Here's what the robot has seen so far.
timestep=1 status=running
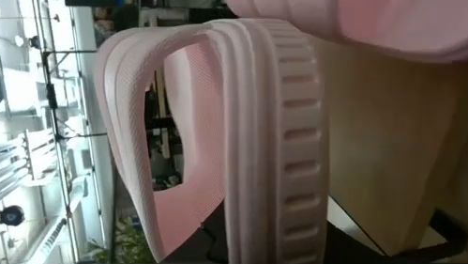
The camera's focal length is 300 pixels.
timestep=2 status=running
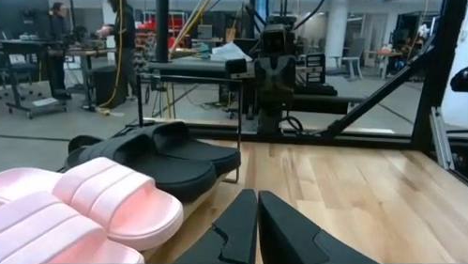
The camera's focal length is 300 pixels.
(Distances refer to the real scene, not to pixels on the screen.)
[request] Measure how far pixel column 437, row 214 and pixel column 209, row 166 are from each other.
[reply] 14.3 inches
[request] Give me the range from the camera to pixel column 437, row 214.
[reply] 18.4 inches
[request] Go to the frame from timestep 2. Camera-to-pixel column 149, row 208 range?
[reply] 11.7 inches
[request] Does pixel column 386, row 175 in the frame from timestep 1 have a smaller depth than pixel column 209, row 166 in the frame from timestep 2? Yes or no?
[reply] yes
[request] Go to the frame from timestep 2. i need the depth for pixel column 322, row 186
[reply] 21.2 inches
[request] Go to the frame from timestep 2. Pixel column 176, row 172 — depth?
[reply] 15.7 inches
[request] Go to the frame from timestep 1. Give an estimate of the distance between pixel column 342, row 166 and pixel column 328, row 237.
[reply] 5.0 inches
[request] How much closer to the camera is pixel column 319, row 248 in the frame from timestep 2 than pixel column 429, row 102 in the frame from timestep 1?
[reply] 2.7 inches
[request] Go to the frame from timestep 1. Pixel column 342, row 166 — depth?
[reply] 7.3 inches
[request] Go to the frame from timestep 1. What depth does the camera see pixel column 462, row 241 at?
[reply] 6.1 inches
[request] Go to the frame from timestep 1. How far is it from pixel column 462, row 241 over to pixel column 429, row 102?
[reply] 3.2 inches
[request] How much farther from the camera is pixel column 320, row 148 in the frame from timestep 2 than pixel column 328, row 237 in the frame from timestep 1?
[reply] 24.8 inches
